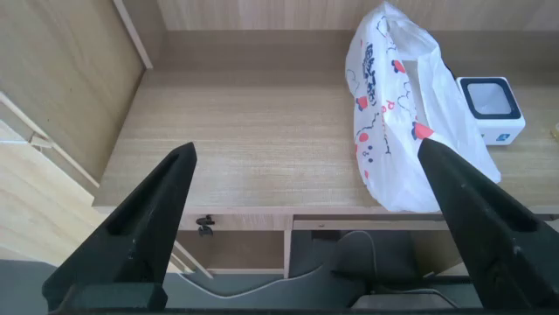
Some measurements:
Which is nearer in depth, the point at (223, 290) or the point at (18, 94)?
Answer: point at (18, 94)
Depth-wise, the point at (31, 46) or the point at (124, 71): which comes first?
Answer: point at (31, 46)
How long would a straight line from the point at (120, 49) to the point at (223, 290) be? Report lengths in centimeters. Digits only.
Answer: 75.0
